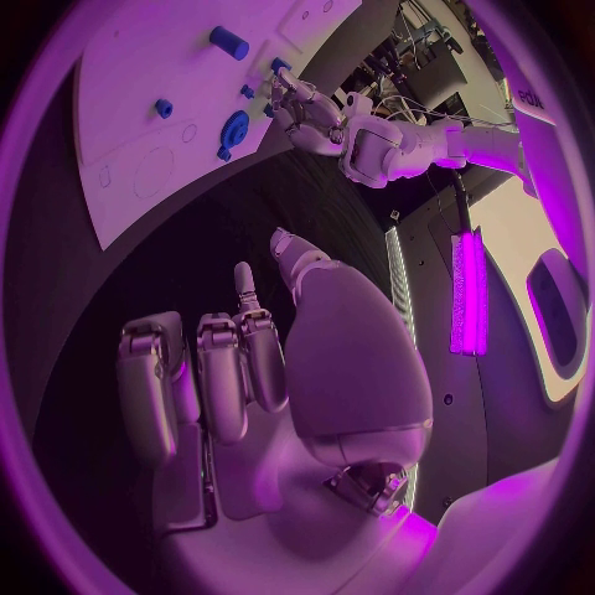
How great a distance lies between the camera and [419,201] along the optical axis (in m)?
2.110

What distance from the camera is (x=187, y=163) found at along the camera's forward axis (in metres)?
0.196

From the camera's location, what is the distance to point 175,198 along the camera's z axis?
24.7cm

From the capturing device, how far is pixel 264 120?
0.293 meters

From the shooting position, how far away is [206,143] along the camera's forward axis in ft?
0.661

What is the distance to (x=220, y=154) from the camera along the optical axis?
248 mm

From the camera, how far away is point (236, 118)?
0.665ft

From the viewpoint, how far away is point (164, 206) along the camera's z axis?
0.747 feet

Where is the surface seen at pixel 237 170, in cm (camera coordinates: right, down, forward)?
(-15.4, -28.2, 39.8)

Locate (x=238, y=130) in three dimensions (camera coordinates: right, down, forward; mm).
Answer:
(-93, -227, 222)

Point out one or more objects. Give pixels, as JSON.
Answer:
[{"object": "bright light strip", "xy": [471, 291]}]

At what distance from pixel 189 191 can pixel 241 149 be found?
5.45 inches
